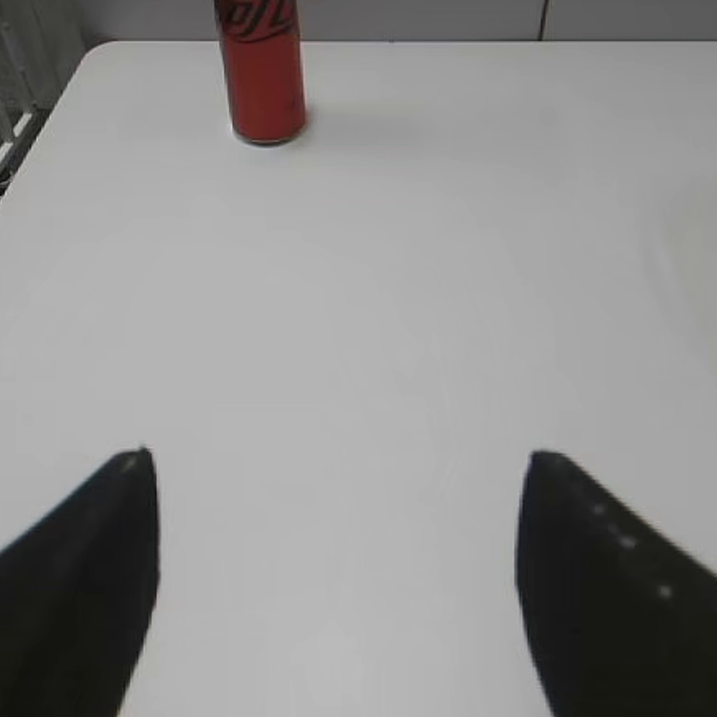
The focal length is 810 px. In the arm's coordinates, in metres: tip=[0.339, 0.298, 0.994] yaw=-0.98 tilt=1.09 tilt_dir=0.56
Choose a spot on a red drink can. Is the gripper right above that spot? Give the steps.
Red drink can: pixel (256, 33)
Going straight down, the gripper lands: below the picture
Gap right in the picture ≈ -0.037 m
Gap up in the picture ≈ 0.404 m
Picture right, in the arm's axes = (cos(yaw), sin(yaw)) = (cos(-0.98), sin(-0.98)) = (0.557, -0.830)
Picture up, in the arm's axes = (-sin(yaw), cos(yaw)) = (0.830, 0.557)
Move = gap right × picture right + gap up × picture up = -0.037 × (0.557, -0.830) + 0.404 × (0.830, 0.557) = (0.315, 0.256) m
Target = tip + move = (0.339, 0.298) + (0.315, 0.256) = (0.654, 0.554) m
Distance to move = √(0.315² + 0.256²) = 0.406 m
Lined up (within 0.02 m)? 0.406 ≥ 0.02, so no
